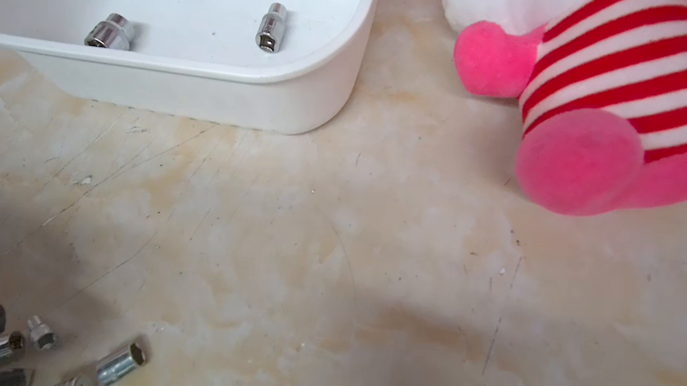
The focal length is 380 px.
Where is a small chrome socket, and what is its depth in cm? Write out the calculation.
Location: (272, 25)
Edge pixels: (265, 50), (280, 4)
Span in pixels = √((280 − 265)² + (50 − 4)²) = 48 px
Real span ≈ 3.3 cm
Depth = focal length × real span ÷ span in pixels = 380 × 3.3 ÷ 48 = 26.1 cm
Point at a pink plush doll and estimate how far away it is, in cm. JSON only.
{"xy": [595, 4], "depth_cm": 15.8}
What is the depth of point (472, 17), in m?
0.203
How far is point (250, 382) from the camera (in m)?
0.188
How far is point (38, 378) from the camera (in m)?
0.204
